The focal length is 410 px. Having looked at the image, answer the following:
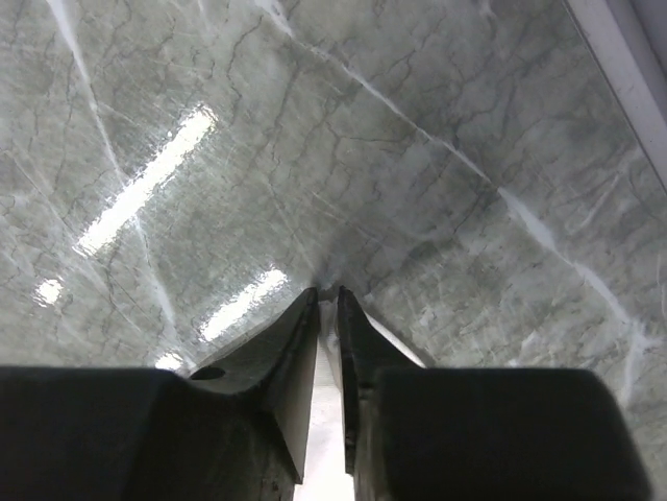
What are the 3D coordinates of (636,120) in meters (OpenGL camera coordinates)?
(0.089, 0.039, -0.123)

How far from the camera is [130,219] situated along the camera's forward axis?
0.449 ft

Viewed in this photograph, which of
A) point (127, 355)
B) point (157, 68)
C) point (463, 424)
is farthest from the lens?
point (127, 355)

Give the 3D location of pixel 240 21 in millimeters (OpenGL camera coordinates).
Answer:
(-27, 61, -109)

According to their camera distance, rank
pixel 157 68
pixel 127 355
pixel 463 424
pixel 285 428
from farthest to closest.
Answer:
pixel 127 355 → pixel 157 68 → pixel 285 428 → pixel 463 424

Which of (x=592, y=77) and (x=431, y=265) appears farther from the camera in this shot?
(x=431, y=265)

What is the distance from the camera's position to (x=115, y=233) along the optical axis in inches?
5.48

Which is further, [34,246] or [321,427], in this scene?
[321,427]

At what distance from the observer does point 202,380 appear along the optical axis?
70 millimetres

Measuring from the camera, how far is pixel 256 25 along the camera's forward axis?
10.9 cm

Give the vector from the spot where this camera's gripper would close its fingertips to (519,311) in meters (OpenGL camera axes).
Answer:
(0.074, -0.006, -0.008)

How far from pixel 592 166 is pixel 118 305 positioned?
0.17 metres

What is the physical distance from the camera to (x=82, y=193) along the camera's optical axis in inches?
5.20

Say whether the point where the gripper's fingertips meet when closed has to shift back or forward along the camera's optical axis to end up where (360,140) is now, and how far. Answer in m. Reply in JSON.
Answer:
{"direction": "back", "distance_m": 0.025}

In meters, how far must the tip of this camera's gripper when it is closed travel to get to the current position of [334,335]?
0.02

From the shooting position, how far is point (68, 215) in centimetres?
13.6

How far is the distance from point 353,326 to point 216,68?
3.18 inches

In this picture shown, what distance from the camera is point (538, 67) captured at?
11.5 cm

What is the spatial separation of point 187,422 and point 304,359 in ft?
0.26

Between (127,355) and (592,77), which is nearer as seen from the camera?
(592,77)

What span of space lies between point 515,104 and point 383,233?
5.6 centimetres

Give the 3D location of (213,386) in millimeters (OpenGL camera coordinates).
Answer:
(-20, -22, -65)

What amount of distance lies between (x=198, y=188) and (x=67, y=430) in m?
0.11

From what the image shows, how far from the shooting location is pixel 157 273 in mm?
147

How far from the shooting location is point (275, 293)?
15.2cm

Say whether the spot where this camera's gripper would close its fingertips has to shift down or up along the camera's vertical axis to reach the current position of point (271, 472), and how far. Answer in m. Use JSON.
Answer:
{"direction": "down", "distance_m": 0.025}

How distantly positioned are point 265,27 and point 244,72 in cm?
1.3
